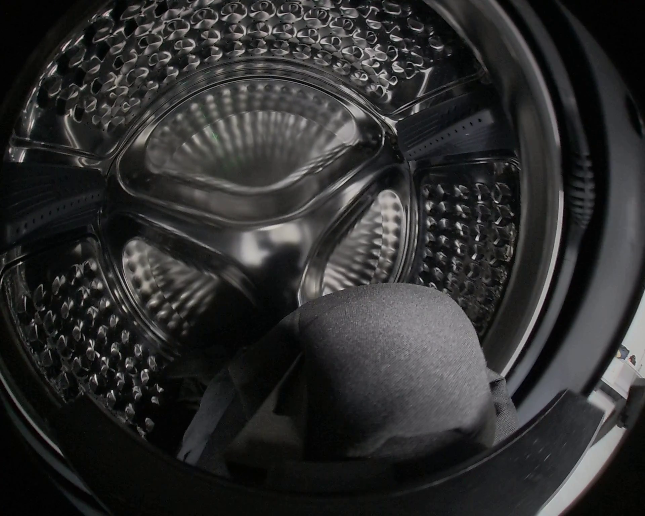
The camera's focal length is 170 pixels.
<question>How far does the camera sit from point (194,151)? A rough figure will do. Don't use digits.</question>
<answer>Sixteen centimetres</answer>
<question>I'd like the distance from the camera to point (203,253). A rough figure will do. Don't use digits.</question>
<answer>Nineteen centimetres</answer>
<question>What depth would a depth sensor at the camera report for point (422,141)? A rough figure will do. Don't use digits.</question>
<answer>Sixteen centimetres</answer>
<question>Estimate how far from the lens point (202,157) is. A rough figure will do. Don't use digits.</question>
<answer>Sixteen centimetres</answer>
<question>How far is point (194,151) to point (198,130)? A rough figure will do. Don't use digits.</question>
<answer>Three centimetres</answer>
